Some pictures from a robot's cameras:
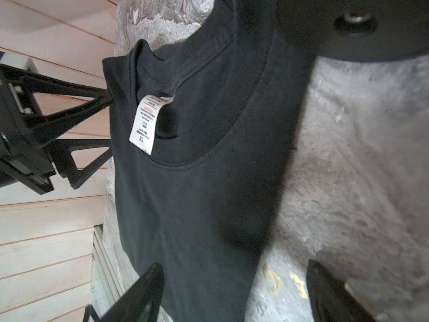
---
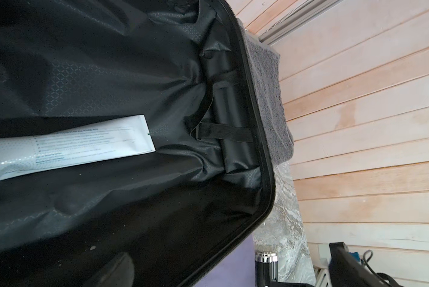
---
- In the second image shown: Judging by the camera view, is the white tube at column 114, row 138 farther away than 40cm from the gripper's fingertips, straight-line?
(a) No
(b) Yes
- (a)
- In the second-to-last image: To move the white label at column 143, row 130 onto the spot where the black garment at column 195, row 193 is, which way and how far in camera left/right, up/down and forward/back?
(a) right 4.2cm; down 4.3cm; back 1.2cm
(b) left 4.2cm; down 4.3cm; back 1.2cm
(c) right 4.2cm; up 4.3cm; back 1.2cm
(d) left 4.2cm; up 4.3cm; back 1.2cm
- (a)
